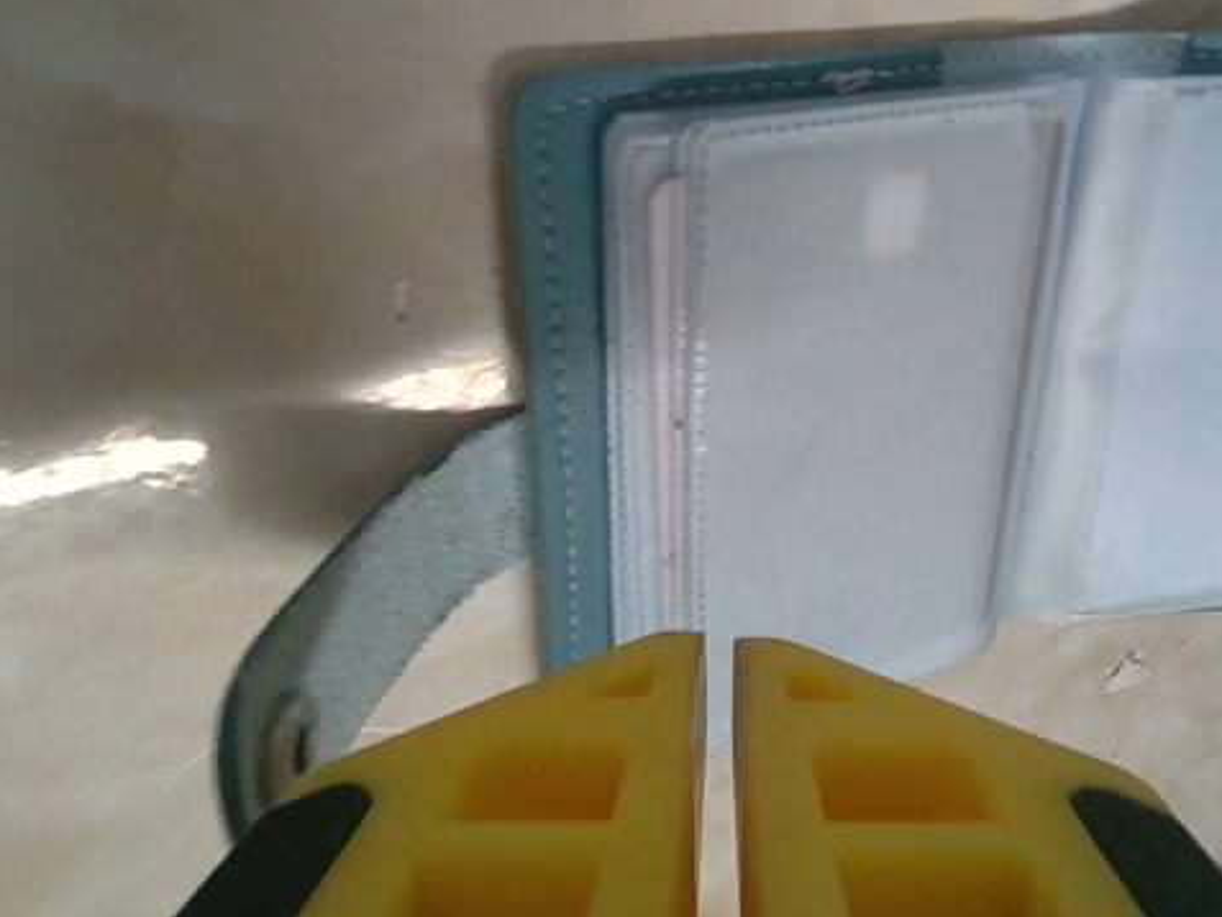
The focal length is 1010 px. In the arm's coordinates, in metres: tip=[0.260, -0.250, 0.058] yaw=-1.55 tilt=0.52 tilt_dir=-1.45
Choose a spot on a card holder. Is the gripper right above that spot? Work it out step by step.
Card holder: at (557, 334)
Going straight down, the gripper lands at: (569, 489)
Error right in the image ≈ 0.000 m
Error up in the image ≈ 0.020 m
Image right, in the arm's axes = (cos(yaw), sin(yaw)) = (cos(-1.55), sin(-1.55)) = (0.021, -1.000)
Image up, in the arm's axes = (-sin(yaw), cos(yaw)) = (1.000, 0.021)
Move = error right × image right + error up × image up = 0.000 × (0.021, -1.000) + 0.020 × (1.000, 0.021) = (0.020, 0.000) m
Goal = tip + move = (0.260, -0.250) + (0.020, 0.000) = (0.280, -0.250) m
Distance to move = √(0.020² + 0.000²) = 0.02000 m
Lined up (within 0.02 m)? 0.02000 ≥ 0.02, so no
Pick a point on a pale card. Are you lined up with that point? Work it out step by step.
Pale card: at (856, 385)
Going straight down, the gripper lands at: (569, 489)
Error right in the image ≈ 0.038 m
Error up in the image ≈ 0.008 m
Image right, in the arm's axes = (cos(yaw), sin(yaw)) = (cos(-1.55), sin(-1.55)) = (0.021, -1.000)
Image up, in the arm's axes = (-sin(yaw), cos(yaw)) = (1.000, 0.021)
Move = error right × image right + error up × image up = 0.038 × (0.021, -1.000) + 0.008 × (1.000, 0.021) = (0.009, -0.038) m
Goal = tip + move = (0.260, -0.250) + (0.009, -0.038) = (0.269, -0.288) m
Distance to move = √(0.009² + (-0.038)²) = 0.039 m
Lined up (within 0.02 m)? 0.039 ≥ 0.02, so no
